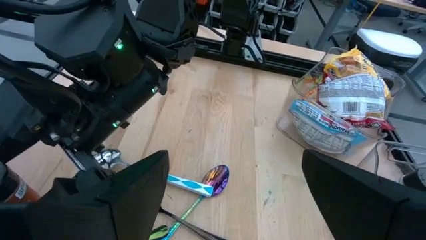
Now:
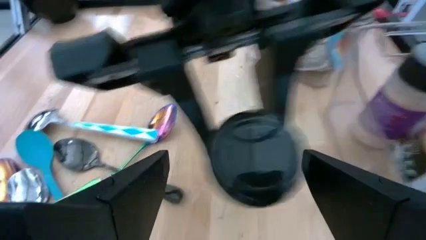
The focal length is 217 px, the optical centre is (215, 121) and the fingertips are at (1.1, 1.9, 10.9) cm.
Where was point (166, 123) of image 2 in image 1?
[218, 180]
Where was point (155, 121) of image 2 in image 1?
[209, 177]
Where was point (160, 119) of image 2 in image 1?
[213, 176]
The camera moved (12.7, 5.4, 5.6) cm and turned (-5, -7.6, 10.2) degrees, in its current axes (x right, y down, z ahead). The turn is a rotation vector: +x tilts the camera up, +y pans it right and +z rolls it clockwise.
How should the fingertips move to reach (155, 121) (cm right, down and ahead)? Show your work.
Match in image 1: (209, 177)
Lens distortion: small
Without the rotation = (209, 177) rotated by (5, 7.6, -10.2) degrees = (246, 155)
Shift in x = 246 - 155 = 91 px
Pixels from centre = 246 - 215 = 31 px
Depth = (focal length * move right - pixels from centre * move ahead) / shift = (217 * 12.7 - 31 * 5.6) / 91 = (2755.9 - 173.6) / 91 = 2582.3 / 91 = 28.4 cm
Right of the camera = (x - centre x) * depth / focal length = (155 - 215) * 28.4 / 217 = -7.9 cm
Down from the camera = (y - centre y) * depth / focal length = (121 - 121) * 28.4 / 217 = 0.0 cm
Offset = (right, down, depth) - fingertips = (-7.9, 0.0, 28.4) - (1.1, 1.9, 10.9) = (-9.0, -1.9, 17.5) cm
Is that point where the fingertips would close? no
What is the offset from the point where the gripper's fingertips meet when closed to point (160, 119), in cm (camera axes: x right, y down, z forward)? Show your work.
Match in image 1: (213, 176)
Lens distortion: small
Without the rotation = (213, 176) rotated by (5, 7.6, -10.2) degrees = (250, 154)
Shift in x = 250 - 160 = 90 px
Pixels from centre = 250 - 215 = 35 px
Depth = (focal length * move right - pixels from centre * move ahead) / shift = (217 * 12.7 - 35 * 5.6) / 90 = (2755.9 - 196) / 90 = 2559.9 / 90 = 28.4 cm
Right of the camera = (x - centre x) * depth / focal length = (160 - 215) * 28.4 / 217 = -7.2 cm
Down from the camera = (y - centre y) * depth / focal length = (119 - 121) * 28.4 / 217 = -0.3 cm
Offset = (right, down, depth) - fingertips = (-7.2, -0.3, 28.4) - (1.1, 1.9, 10.9) = (-8.3, -2.2, 17.5) cm
Is that point where the fingertips would close? no
